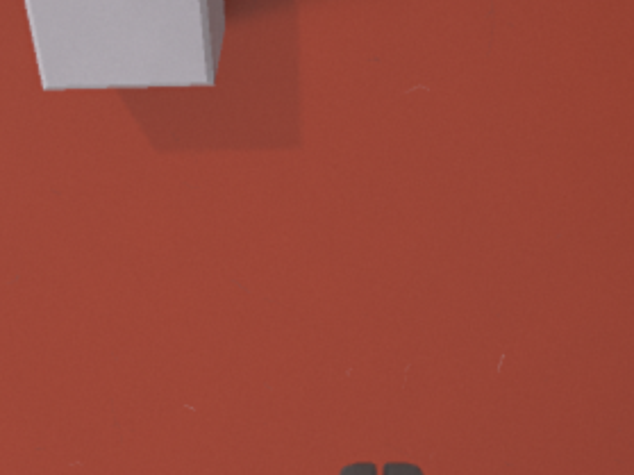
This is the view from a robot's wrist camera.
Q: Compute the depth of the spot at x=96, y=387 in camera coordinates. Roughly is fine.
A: 29 centimeters
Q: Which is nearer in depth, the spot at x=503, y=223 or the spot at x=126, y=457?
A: The spot at x=503, y=223
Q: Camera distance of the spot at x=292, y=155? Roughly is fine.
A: 25 centimeters
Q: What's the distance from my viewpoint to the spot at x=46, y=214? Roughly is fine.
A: 26 centimeters
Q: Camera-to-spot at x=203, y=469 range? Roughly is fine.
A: 32 centimeters
